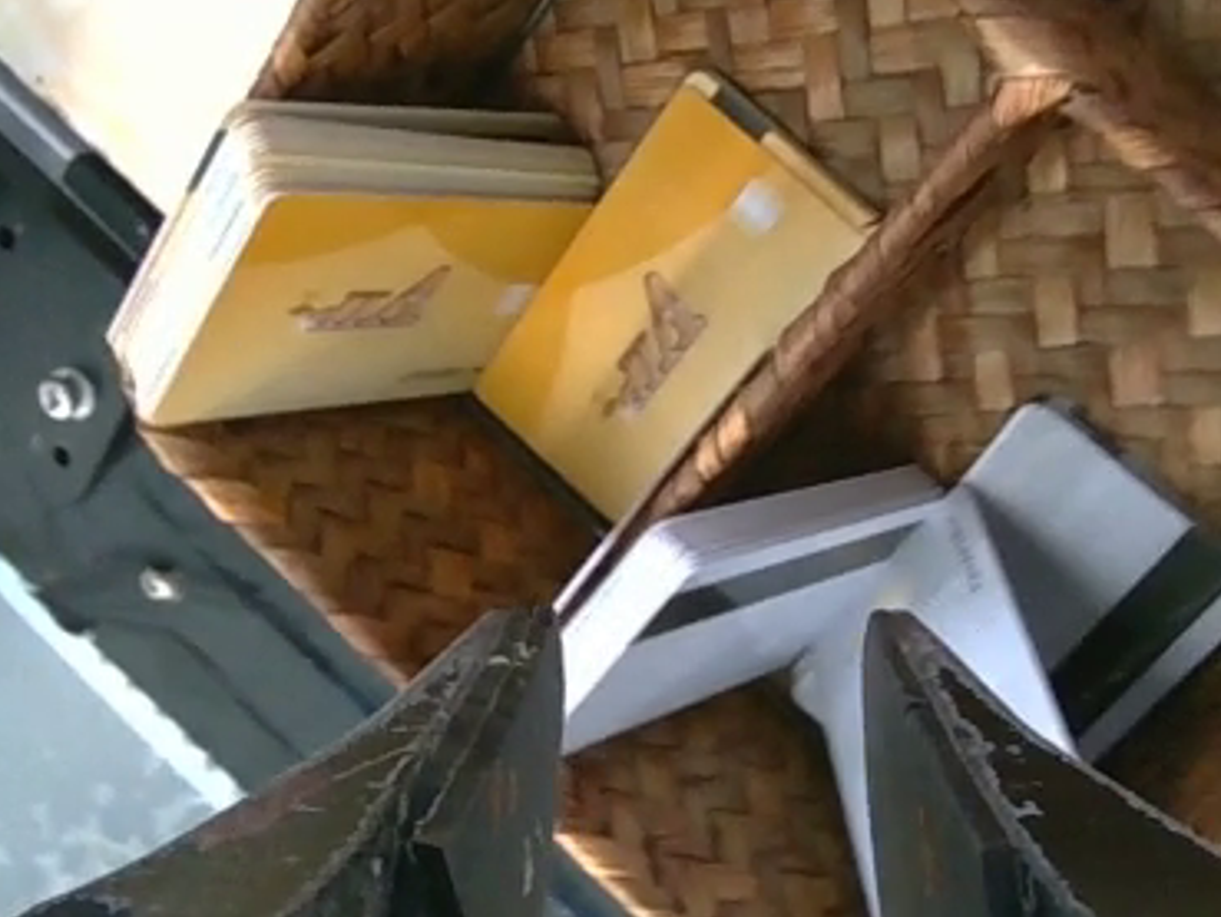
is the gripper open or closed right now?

the gripper is open, with a clear gap between its two fingers.

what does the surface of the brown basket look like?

it has a woven pattern of flat, criss-crossing brown strips.

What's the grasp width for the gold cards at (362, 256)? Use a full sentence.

The breadth of the gold cards at (362, 256) is about 0.085 meters.

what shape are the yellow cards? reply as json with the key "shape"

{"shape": "rectangle with rounded corners"}

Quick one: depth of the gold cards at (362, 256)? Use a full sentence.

The gold cards at (362, 256) is at a depth of 0.252 meters.

